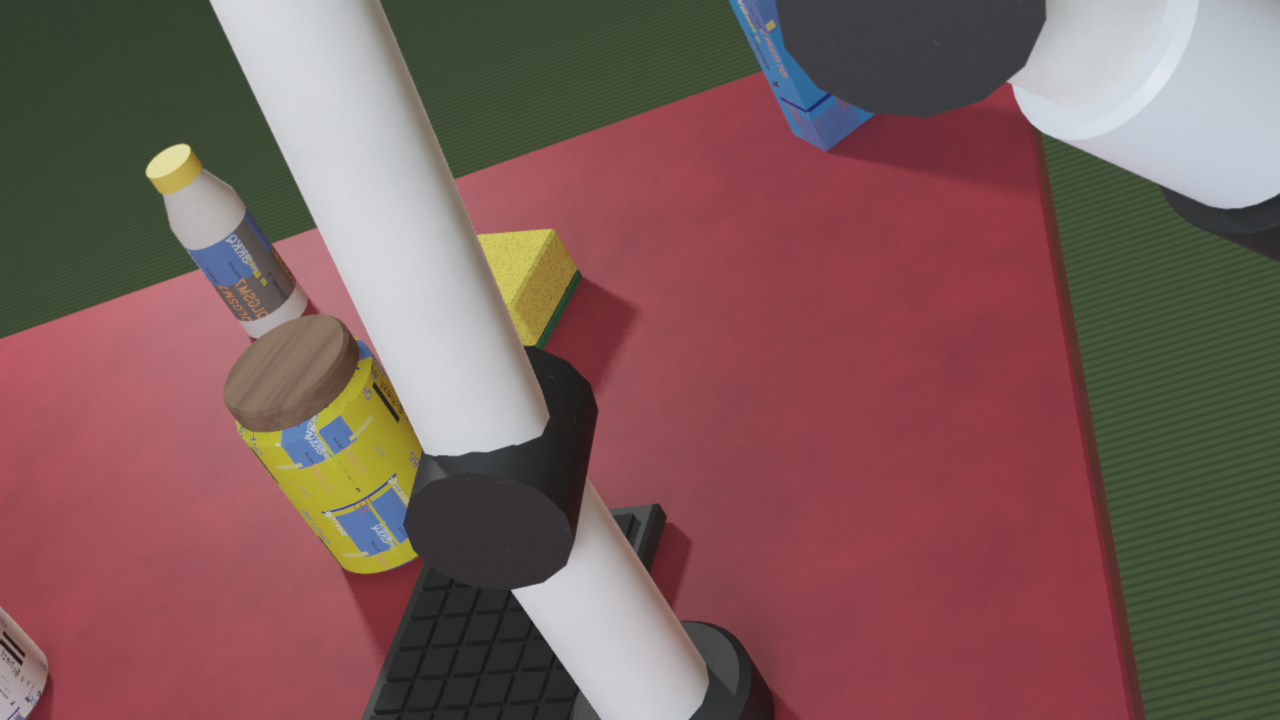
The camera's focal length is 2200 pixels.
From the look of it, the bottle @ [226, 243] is 4.3 ft from the camera.
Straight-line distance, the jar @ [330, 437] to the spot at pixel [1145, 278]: 4.6 ft.
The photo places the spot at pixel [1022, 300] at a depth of 3.6 ft.
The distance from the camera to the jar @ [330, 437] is 3.6 ft.
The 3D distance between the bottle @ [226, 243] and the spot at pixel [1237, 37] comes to 2.8 ft.
